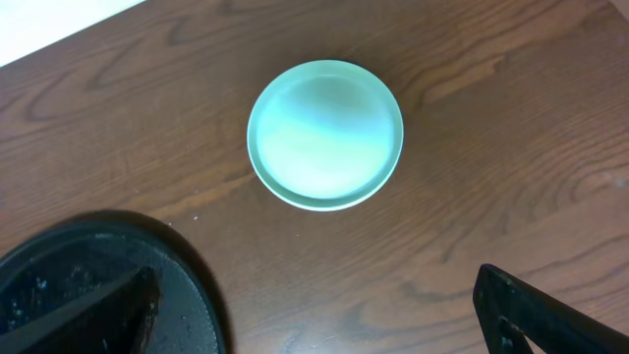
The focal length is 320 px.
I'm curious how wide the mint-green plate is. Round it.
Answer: 19 centimeters
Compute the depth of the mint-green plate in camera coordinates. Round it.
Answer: 40 centimeters
